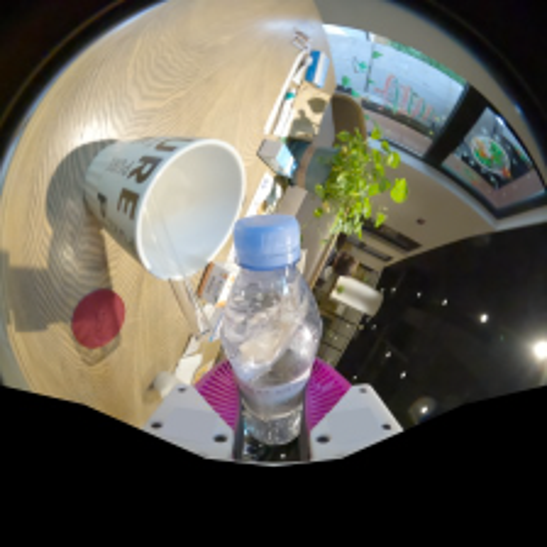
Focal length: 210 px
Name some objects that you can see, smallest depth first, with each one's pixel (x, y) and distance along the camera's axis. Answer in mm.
white paper cup: [174, 203], 156 mm
green potted plant: [357, 172], 417 mm

